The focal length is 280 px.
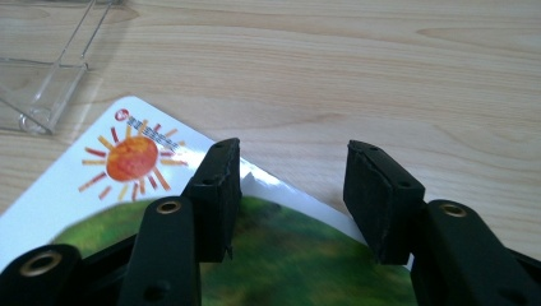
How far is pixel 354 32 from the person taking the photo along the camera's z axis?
159mm

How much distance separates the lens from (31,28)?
7.21 inches

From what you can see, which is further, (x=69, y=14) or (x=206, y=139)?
(x=69, y=14)

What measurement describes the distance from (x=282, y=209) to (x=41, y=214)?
0.111 meters

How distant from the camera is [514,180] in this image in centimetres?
11.6

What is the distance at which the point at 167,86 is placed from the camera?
0.153 metres

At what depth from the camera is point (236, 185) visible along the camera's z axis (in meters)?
0.096

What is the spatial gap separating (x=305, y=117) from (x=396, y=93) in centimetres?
4.8

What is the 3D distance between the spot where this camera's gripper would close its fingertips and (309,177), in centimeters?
1.5

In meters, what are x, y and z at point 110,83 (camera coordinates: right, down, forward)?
(-0.091, -0.040, 0.157)

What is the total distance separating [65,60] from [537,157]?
9.94 inches

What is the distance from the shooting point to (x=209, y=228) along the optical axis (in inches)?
2.92

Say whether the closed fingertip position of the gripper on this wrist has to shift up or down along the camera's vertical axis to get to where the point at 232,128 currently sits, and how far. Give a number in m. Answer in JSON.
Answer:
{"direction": "up", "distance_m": 0.019}

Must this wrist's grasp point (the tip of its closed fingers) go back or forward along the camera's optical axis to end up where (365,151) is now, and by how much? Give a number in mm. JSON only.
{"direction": "back", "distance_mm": 22}

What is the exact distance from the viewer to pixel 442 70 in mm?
143

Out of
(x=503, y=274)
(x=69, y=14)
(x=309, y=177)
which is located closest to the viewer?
(x=503, y=274)

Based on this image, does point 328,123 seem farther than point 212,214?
Yes

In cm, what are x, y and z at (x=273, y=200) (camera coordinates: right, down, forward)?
(0.2, 2.1, 12.1)

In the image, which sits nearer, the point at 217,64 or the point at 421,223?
the point at 421,223

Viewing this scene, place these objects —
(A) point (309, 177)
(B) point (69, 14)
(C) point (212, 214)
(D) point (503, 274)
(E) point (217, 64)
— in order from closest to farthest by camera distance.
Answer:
1. (D) point (503, 274)
2. (C) point (212, 214)
3. (A) point (309, 177)
4. (E) point (217, 64)
5. (B) point (69, 14)

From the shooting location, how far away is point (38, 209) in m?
0.128

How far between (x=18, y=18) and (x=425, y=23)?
0.862 ft

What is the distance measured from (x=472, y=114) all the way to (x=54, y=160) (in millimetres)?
207

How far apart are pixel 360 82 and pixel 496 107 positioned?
0.064 meters

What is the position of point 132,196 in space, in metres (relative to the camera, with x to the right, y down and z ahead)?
(-0.063, 0.020, 0.127)

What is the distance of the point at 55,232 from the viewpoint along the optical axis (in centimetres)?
12.3

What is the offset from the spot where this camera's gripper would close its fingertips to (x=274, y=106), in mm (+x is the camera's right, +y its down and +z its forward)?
(-6, -30, 29)
